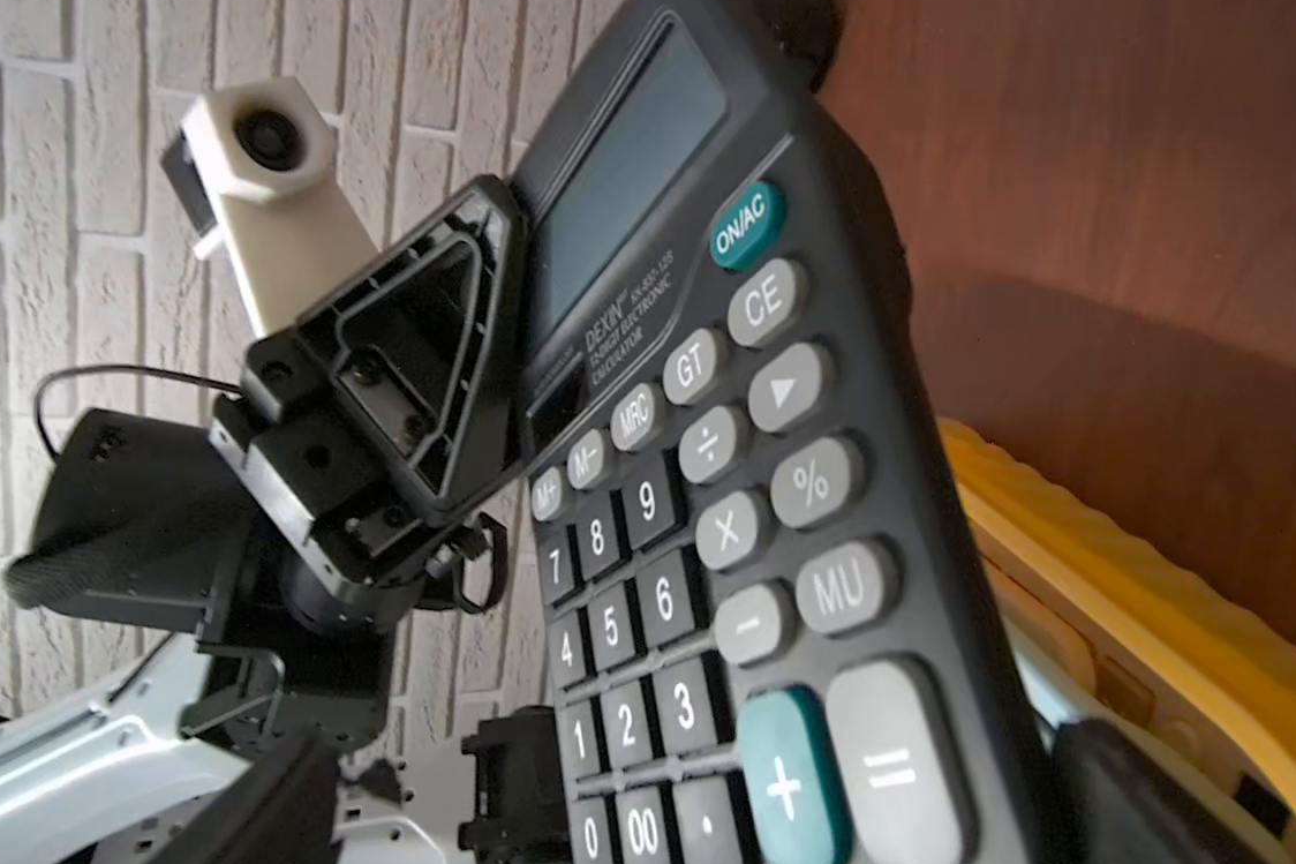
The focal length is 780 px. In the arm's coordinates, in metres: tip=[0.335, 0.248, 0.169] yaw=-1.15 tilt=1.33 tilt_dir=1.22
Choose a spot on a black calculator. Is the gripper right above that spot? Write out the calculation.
Black calculator: at (803, 758)
Where the gripper would land: (896, 757)
Error right in the picture ≈ -0.016 m
Error up in the picture ≈ -0.003 m
Picture right, in the arm's axes = (cos(yaw), sin(yaw)) = (cos(-1.15), sin(-1.15)) = (0.408, -0.913)
Picture up, in the arm's axes = (-sin(yaw), cos(yaw)) = (0.913, 0.408)
Move = error right × picture right + error up × picture up = -0.016 × (0.408, -0.913) + (-0.003) × (0.913, 0.408) = (-0.009, 0.013) m
New position = tip + move = (0.335, 0.248) + (-0.009, 0.013) = (0.326, 0.261) m
Length of the move = √((-0.009)² + 0.013²) = 0.016 m
Lined up (within 0.02 m)? 0.016 < 0.02, so yes
